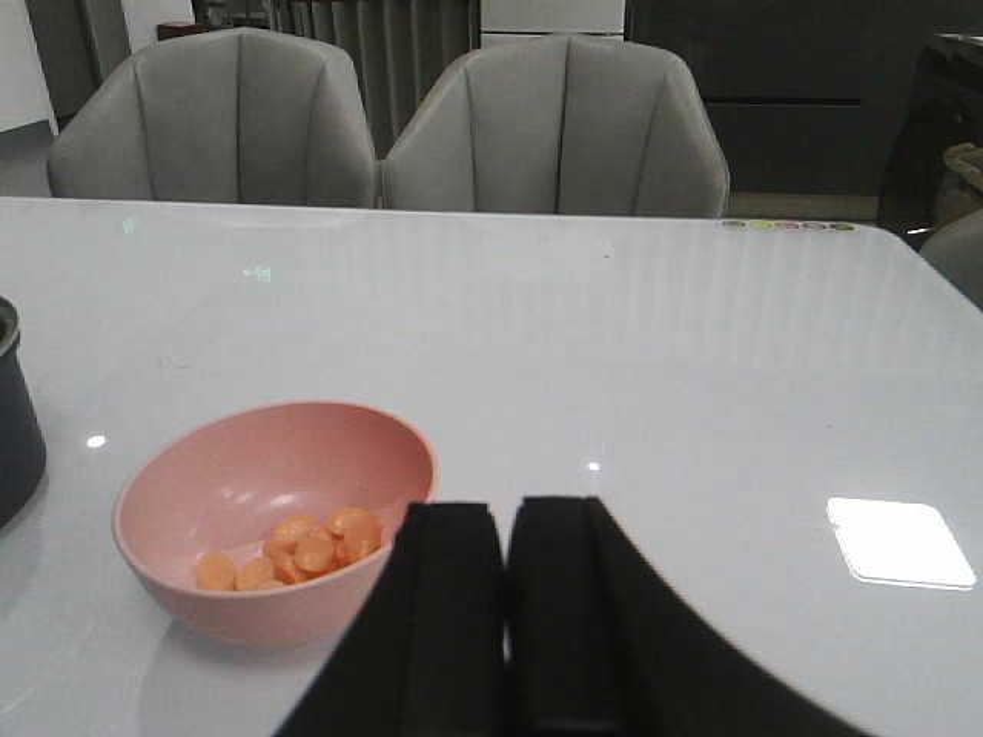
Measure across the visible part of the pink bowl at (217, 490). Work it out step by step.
Actual size ≈ 12.9 cm
Edges: (191, 626), (336, 402)
Size in the image = √((336 − 191)² + (626 − 402)²) = 267 px
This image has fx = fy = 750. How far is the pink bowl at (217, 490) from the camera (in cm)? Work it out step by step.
Depth = focal length × actual size ÷ size in the image = 750 × 12.9 ÷ 267 = 36.2 cm
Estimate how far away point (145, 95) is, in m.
1.096
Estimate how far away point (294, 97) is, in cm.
108.8
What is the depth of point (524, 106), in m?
1.073
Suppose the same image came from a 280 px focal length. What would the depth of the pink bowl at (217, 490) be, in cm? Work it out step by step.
Depth = focal length × actual size ÷ size in the image = 280 × 12.9 ÷ 267 = 13.5 cm
